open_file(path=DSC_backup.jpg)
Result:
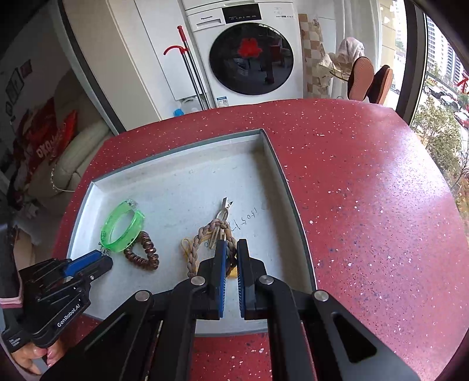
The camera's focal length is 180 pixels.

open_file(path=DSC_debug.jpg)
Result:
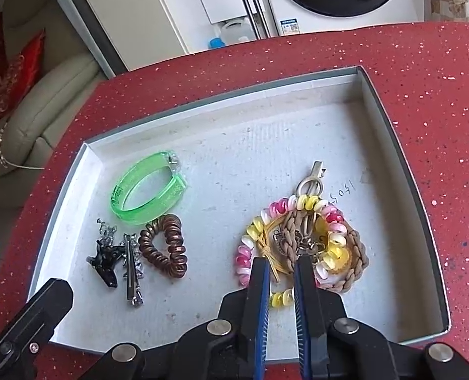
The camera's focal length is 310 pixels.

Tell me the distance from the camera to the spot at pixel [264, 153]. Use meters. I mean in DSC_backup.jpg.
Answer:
~0.23m
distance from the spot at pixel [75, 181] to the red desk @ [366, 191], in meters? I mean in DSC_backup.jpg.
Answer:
~1.14m
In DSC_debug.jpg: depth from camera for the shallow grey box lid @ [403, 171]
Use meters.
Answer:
~0.16m
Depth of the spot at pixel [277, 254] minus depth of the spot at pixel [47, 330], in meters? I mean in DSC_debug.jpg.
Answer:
~0.07m
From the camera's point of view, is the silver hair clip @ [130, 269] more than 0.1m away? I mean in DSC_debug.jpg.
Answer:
Yes
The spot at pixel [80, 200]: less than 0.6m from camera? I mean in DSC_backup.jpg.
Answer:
Yes
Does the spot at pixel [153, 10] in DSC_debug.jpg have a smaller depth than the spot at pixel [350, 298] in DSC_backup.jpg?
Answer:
No
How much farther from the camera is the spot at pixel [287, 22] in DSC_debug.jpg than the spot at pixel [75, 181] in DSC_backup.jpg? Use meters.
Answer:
0.38m
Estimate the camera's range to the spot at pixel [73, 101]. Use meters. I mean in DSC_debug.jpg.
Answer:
~1.00m
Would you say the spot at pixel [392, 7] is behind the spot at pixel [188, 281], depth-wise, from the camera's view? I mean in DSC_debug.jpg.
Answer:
Yes
